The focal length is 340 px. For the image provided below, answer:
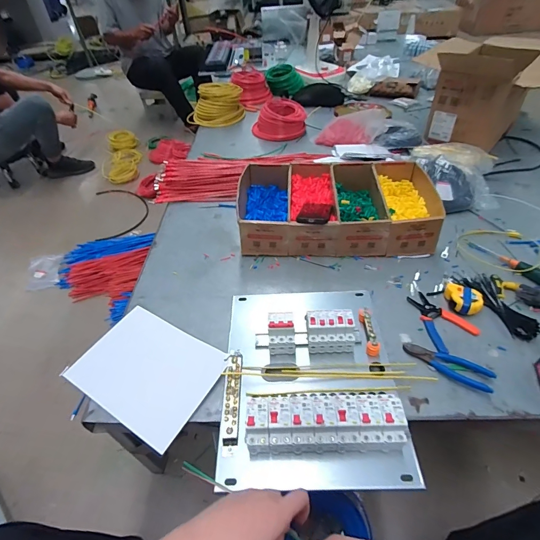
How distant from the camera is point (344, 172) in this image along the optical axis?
108.8 cm

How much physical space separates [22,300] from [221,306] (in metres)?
1.29

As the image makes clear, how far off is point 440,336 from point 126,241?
1.51 metres

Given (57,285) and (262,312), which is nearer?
(262,312)

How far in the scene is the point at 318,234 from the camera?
893mm

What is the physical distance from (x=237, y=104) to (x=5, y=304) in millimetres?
1480

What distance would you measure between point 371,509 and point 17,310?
1.65 meters

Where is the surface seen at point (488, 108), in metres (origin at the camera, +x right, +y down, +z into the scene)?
(0.801, -0.594, 1.249)

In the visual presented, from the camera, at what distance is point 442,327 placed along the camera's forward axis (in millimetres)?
762

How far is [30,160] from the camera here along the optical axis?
2.33 meters

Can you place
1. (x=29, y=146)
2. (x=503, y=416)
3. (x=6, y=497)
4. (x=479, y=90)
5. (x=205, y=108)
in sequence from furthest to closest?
1. (x=29, y=146)
2. (x=205, y=108)
3. (x=479, y=90)
4. (x=6, y=497)
5. (x=503, y=416)

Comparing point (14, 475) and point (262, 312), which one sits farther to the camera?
point (14, 475)

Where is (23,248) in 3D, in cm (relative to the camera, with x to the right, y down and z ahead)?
(-125.3, -11.0, 173.1)

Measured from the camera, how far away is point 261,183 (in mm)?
1135

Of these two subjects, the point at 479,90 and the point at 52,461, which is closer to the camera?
the point at 52,461

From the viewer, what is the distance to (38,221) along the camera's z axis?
182.3 centimetres

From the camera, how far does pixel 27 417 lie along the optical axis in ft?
3.55

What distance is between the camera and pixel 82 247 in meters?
1.68

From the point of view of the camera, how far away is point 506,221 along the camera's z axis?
1067 millimetres

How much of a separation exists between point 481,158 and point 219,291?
108.0 centimetres

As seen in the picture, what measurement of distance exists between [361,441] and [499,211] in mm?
927

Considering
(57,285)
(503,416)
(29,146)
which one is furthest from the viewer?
(29,146)

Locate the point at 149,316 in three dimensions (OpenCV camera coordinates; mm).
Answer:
(-290, 111, 817)
